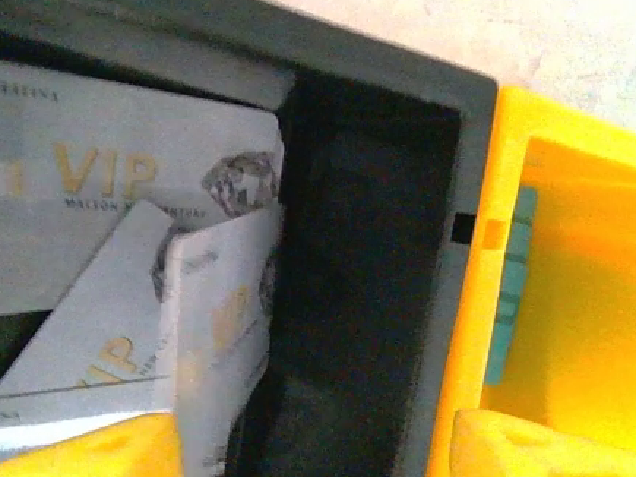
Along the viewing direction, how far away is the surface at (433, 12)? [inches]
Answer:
8.5 in
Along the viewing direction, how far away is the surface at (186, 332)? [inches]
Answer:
6.3 in
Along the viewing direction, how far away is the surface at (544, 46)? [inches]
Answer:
9.8 in
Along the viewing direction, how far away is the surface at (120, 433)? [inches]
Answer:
3.2 in
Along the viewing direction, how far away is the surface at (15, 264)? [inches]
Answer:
5.6 in
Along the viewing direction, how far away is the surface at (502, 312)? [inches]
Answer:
9.7 in
